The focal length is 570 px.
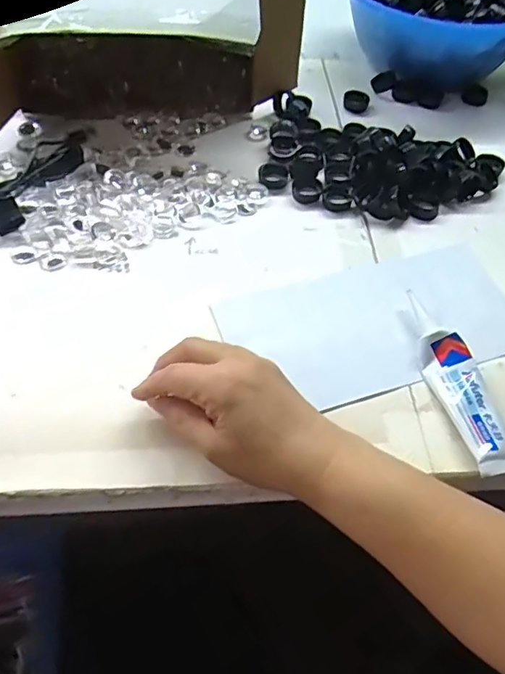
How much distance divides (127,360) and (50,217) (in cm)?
16.5

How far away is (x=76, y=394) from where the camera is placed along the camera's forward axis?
0.40 meters

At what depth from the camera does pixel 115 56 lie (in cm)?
61.8

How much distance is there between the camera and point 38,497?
1.158 ft

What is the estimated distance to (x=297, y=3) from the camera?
552mm

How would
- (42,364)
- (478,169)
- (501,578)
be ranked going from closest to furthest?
(501,578)
(42,364)
(478,169)

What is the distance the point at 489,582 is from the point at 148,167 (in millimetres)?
435

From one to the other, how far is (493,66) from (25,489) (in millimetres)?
632

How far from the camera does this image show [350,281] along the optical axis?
1.540 feet

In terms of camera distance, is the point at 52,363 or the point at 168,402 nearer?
the point at 168,402

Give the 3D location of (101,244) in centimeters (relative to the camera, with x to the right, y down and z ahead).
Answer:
(-12.6, -7.8, 47.6)

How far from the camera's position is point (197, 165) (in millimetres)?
544

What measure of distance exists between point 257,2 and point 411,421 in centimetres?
39.0

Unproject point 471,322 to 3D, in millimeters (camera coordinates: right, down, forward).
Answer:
(171, -11, 436)

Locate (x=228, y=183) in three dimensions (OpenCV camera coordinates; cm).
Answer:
(-2.2, -14.2, 52.3)

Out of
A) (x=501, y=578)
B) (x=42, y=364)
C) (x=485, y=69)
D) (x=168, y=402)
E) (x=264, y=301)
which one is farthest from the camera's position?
(x=485, y=69)

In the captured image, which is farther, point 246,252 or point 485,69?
point 485,69

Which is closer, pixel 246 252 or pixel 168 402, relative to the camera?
pixel 168 402

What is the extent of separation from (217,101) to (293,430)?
420 millimetres

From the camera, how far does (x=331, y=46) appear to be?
71.8cm

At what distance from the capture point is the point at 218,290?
45.3cm

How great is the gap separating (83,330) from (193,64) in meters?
0.37

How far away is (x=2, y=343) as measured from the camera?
421 millimetres
